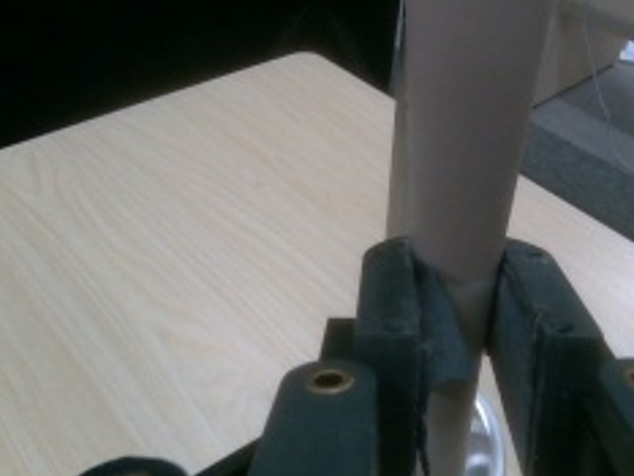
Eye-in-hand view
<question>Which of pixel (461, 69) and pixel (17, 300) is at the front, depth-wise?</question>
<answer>pixel (461, 69)</answer>
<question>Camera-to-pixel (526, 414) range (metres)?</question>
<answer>0.077 metres</answer>
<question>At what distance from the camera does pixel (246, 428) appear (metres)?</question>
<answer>0.367 metres</answer>
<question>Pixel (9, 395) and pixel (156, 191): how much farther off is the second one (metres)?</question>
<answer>0.138 metres</answer>
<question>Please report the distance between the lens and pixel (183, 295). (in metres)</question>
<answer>0.443 metres</answer>
